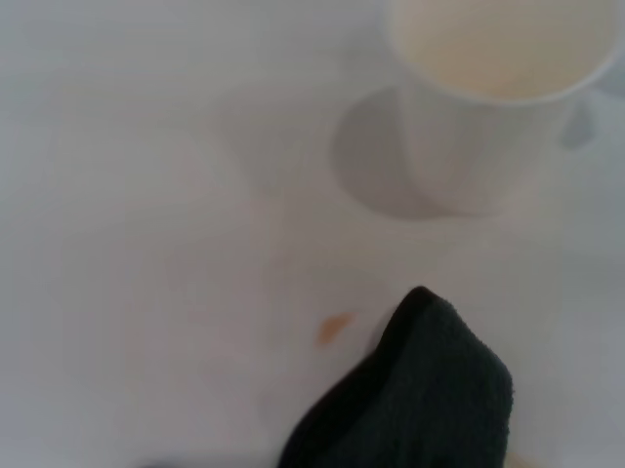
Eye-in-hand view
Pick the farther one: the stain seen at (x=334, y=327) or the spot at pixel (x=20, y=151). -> I think the spot at pixel (x=20, y=151).
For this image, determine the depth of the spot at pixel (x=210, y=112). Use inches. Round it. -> The camera is 11 inches from the spot at pixel (x=210, y=112).
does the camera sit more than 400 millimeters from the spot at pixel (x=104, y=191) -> Nope
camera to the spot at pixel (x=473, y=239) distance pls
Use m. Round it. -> It's about 0.24 meters away.
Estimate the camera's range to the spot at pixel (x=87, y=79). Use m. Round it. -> 0.30 meters, roughly.
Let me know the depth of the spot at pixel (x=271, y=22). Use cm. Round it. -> Somewhere near 31 centimeters.
